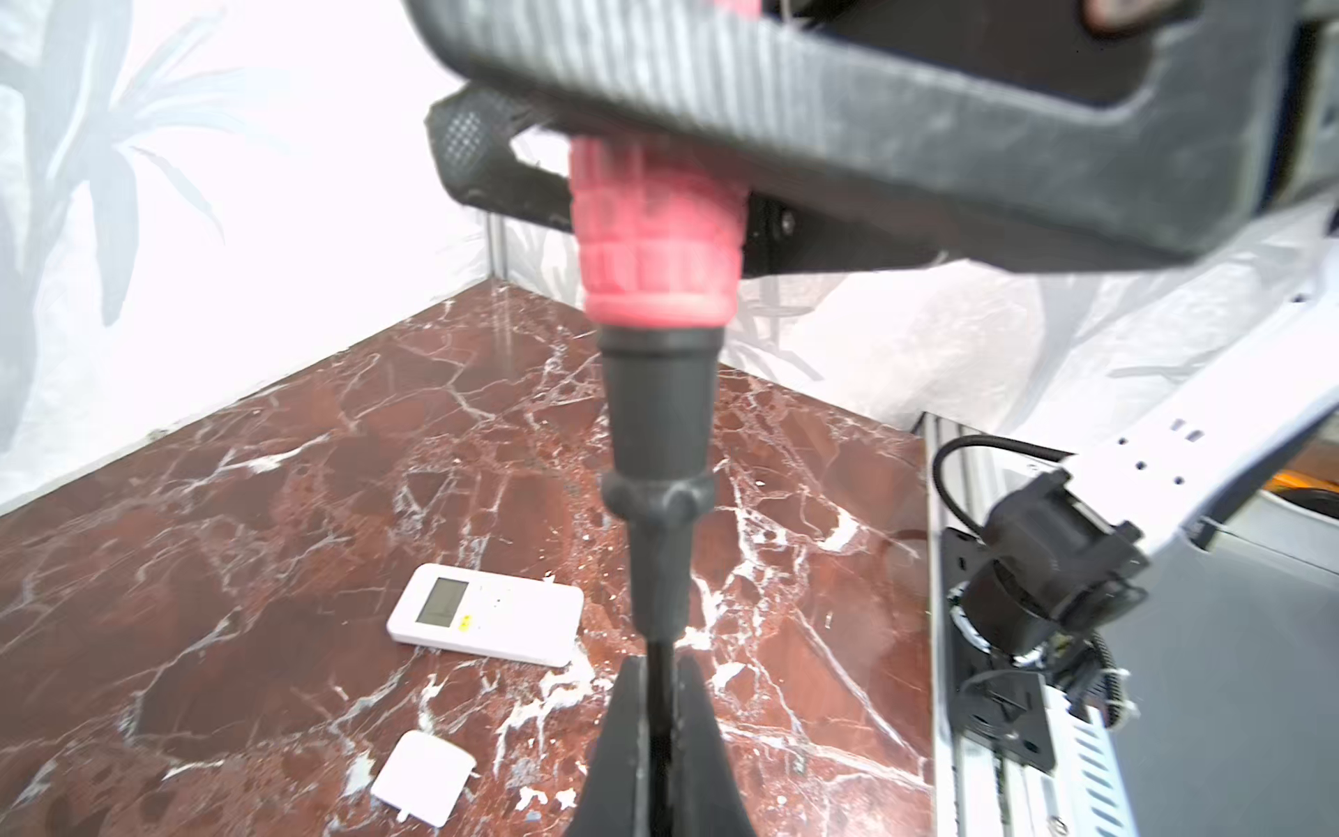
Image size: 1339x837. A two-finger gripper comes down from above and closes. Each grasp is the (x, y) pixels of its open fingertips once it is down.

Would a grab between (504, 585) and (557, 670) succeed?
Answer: No

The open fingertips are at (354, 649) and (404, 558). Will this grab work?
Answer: No

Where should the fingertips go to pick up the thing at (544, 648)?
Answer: [[468, 677], [495, 567]]

